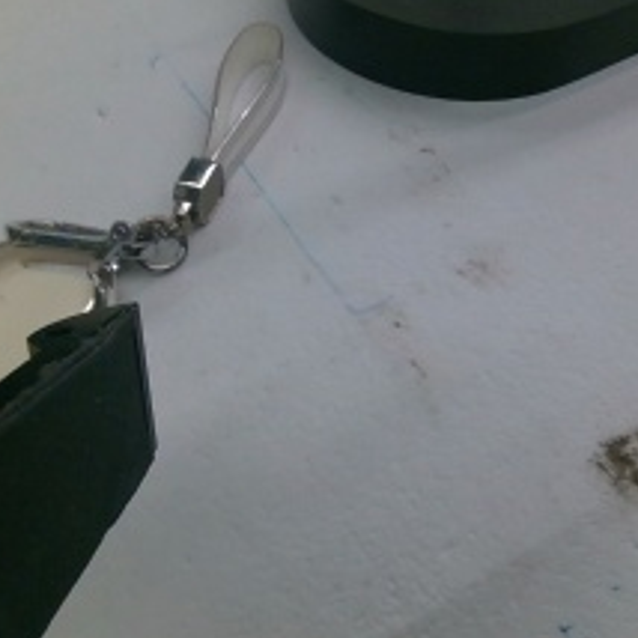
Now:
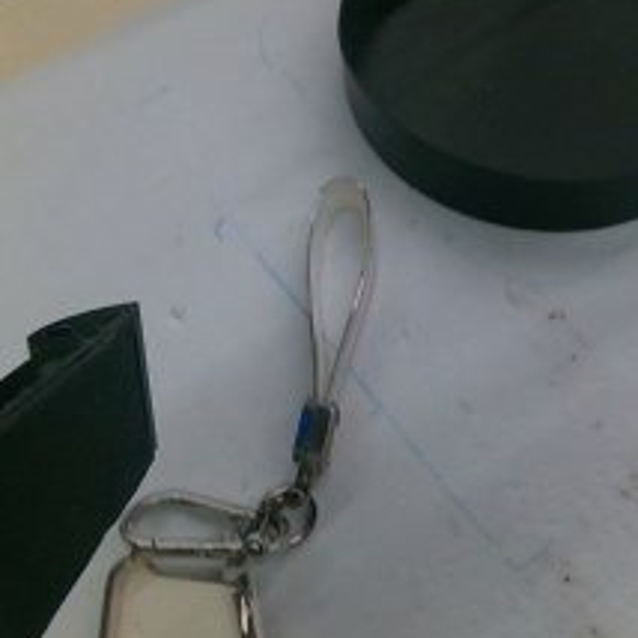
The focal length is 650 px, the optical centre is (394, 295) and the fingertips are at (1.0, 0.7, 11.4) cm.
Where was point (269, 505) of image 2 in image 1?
[143, 228]
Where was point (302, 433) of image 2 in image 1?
[184, 174]
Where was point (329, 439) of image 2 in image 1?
[209, 192]
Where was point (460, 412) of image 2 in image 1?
[330, 203]
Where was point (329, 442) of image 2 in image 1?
[209, 199]
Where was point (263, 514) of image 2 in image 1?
[136, 231]
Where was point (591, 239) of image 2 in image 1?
[468, 108]
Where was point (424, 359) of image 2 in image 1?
[308, 166]
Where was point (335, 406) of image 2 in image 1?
[219, 168]
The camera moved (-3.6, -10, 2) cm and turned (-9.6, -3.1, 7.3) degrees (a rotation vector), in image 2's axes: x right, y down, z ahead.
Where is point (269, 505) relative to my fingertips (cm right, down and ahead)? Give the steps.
Same point in image 1: (143, 228)
Lens distortion: small
Without the rotation = (143, 228) rotated by (9.6, 3.1, -7.3) degrees = (163, 149)
Parallax in y = 149 - 505 = -356 px
Pixels from centre = 149 - 295 = -146 px
Depth = (focal length * move down - pixels from centre * move ahead) / parallax = (650 * (-10) - (-146) * 2) / (-356) = (-6500 - (-292)) / (-356) = -6208 / (-356) = 17.4 cm
Right of the camera = (x - centre x) * depth / focal length = (269 - 394) * 17.4 / 650 = -3.3 cm
Down from the camera = (y - centre y) * depth / focal length = (505 - 295) * 17.4 / 650 = 5.6 cm
Offset = (right, down, depth) - fingertips = (-3.3, 5.6, 17.4) - (1.0, 0.7, 11.4) = (-4.3, 4.9, 6.0) cm
Would the fingertips close on that exact spot? no
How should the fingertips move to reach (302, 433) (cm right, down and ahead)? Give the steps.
Same point in image 1: (184, 174)
Lens distortion: small
Without the rotation = (184, 174) rotated by (9.6, 3.1, -7.3) degrees = (193, 87)
Parallax in y = 87 - 433 = -346 px
Pixels from centre = 87 - 295 = -208 px
Depth = (focal length * move down - pixels from centre * move ahead) / parallax = (650 * (-10) - (-208) * 2) / (-346) = (-6500 - (-416)) / (-346) = -6084 / (-346) = 17.6 cm
Right of the camera = (x - centre x) * depth / focal length = (302 - 394) * 17.6 / 650 = -2.5 cm
Down from the camera = (y - centre y) * depth / focal length = (433 - 295) * 17.6 / 650 = 3.7 cm
Offset = (right, down, depth) - fingertips = (-2.5, 3.7, 17.6) - (1.0, 0.7, 11.4) = (-3.5, 3.0, 6.2) cm
Would the fingertips close on that exact spot? no
